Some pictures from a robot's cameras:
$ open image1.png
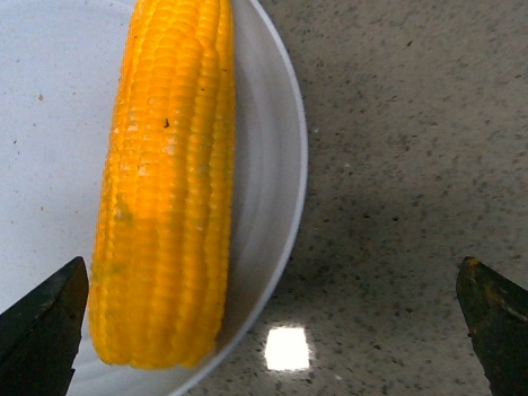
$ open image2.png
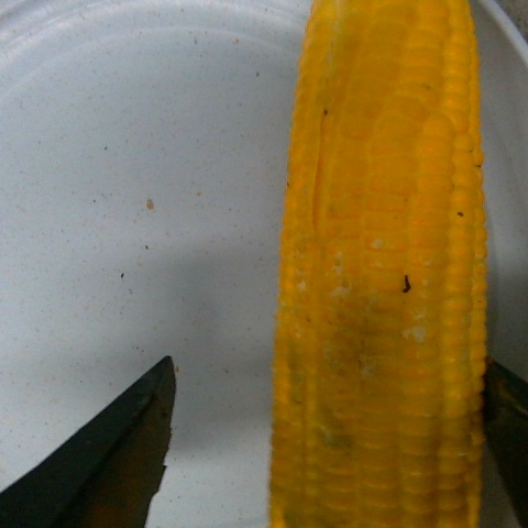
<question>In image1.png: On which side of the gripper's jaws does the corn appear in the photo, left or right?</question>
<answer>left</answer>
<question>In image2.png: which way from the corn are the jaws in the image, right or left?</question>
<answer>left</answer>
